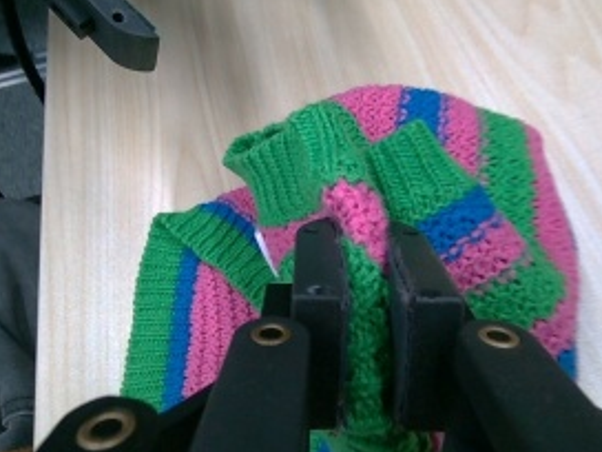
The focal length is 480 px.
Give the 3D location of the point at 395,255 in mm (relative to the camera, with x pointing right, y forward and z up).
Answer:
(18, 90, -6)

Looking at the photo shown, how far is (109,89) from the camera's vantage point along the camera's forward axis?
24.8cm

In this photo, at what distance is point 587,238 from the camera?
17.8 centimetres

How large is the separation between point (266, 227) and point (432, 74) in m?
0.127

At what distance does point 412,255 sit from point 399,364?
2.0 centimetres

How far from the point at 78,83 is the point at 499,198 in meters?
0.217

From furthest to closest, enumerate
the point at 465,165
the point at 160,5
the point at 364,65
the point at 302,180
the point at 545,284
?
the point at 160,5 > the point at 364,65 > the point at 465,165 > the point at 302,180 > the point at 545,284

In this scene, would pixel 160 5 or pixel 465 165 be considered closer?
pixel 465 165

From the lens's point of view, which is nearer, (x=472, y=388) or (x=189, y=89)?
(x=472, y=388)

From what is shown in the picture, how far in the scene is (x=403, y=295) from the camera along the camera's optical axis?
7.8cm

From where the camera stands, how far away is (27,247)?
325 millimetres

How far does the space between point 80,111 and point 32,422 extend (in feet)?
0.554

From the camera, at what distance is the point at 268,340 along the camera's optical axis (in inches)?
2.76

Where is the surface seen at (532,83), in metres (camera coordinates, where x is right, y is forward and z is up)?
(0.104, 0.212, 0.064)

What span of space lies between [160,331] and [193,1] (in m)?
0.191

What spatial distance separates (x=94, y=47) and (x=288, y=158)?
0.581 feet

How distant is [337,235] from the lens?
0.334 feet

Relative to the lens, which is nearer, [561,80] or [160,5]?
[561,80]

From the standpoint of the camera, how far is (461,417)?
70 mm

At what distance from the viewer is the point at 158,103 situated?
0.239 meters

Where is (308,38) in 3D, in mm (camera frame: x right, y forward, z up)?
(4, 244, 95)

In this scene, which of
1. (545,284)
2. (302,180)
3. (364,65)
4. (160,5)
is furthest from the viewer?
(160,5)

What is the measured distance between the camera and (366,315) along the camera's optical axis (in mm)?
88
